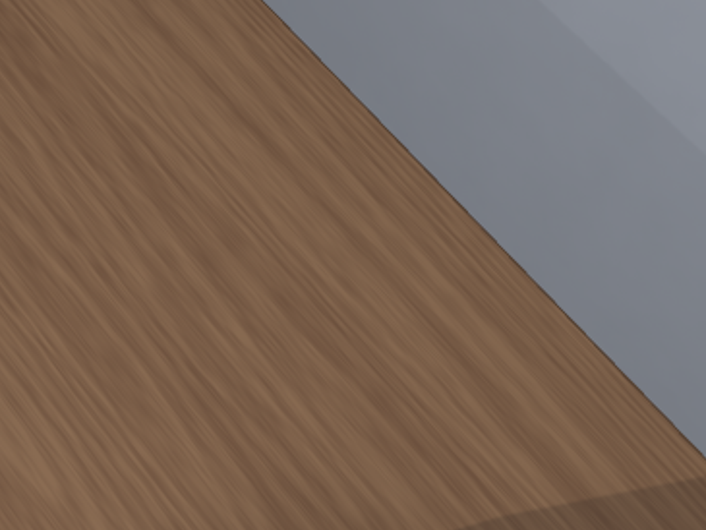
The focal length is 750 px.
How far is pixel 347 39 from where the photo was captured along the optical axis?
80.5 centimetres

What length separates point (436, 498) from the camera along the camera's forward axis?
0.679 ft

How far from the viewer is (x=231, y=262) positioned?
225mm

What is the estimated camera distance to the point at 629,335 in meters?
0.732

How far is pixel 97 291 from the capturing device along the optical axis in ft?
0.710

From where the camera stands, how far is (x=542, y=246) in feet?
2.480

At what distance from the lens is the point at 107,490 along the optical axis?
0.644ft

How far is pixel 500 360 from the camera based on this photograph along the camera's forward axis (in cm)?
22.5

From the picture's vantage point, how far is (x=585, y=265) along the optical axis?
72.0 centimetres
